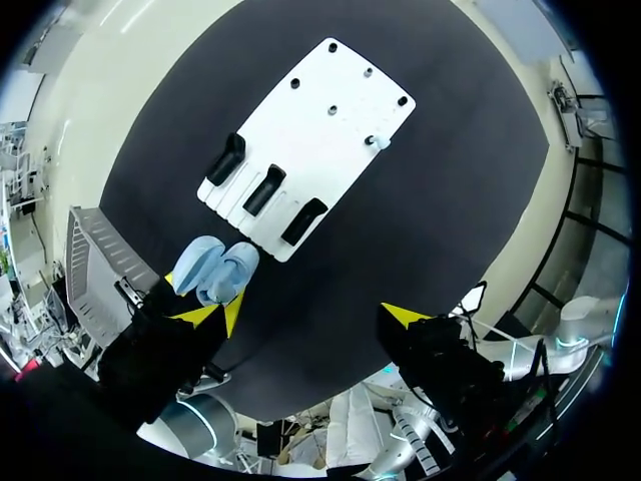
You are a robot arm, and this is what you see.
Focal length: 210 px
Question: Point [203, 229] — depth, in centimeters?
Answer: Approx. 27.7 centimeters.

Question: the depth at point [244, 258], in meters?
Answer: Approx. 0.122 meters.

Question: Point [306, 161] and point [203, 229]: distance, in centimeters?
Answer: Approx. 17.1 centimeters.

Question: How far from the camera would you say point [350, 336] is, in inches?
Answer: Approx. 12.8 inches.

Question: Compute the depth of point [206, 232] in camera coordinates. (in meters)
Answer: Approx. 0.278 meters.

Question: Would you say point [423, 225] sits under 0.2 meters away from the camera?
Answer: No.

